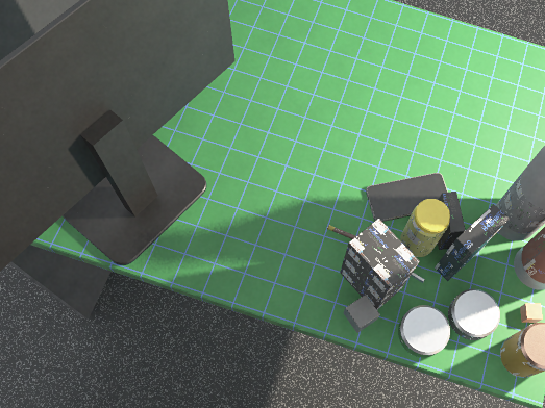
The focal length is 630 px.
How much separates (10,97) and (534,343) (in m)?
0.81

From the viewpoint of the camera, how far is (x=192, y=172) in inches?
46.77

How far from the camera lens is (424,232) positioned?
101.9 cm

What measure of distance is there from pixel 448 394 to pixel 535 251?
875mm

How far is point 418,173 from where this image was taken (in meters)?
1.19

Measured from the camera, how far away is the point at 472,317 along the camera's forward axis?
104.6cm

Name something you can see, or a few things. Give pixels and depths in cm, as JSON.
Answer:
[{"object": "cube", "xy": [530, 312], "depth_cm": 105.5}, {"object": "can", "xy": [533, 350], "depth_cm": 95.0}, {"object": "block", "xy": [361, 313], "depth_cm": 104.6}]

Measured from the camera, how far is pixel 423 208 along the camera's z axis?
1017 mm

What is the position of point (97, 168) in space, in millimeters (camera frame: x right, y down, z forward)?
(-266, -55, 1006)

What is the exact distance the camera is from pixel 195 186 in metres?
1.18

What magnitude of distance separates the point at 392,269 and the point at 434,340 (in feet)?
0.58

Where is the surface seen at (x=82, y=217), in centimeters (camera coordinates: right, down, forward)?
(-33.2, 2.4, 115.7)

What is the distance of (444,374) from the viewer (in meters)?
1.05

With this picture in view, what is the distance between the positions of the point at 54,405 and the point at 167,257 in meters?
0.88

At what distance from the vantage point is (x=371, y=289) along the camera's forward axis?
3.359 feet
